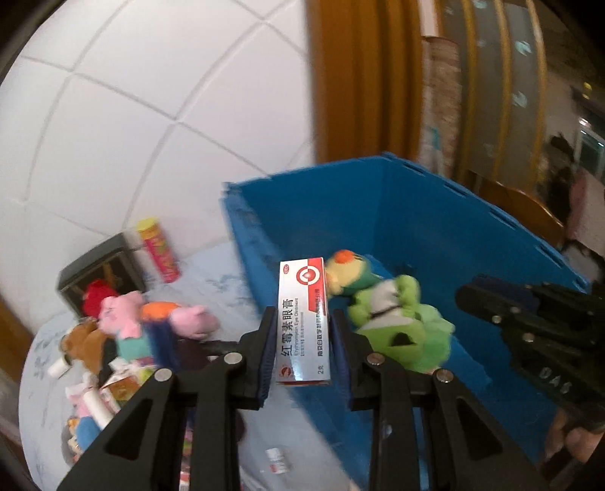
Does the box @ column 303, row 321 appear deeper in the image than the spot at pixel column 445, row 187?

nope

Please report the distance between the lens and the spot at pixel column 115, row 245. In centimetres, please. Number only.

51.4

How far is the spot at pixel column 399, row 113 from where the picture was taken? In centimetres, please. Number only.

69.9

In terms of depth, which comes first from the camera: the spot at pixel column 186, row 321 or the spot at pixel column 389, row 200?

spot at pixel column 186, row 321

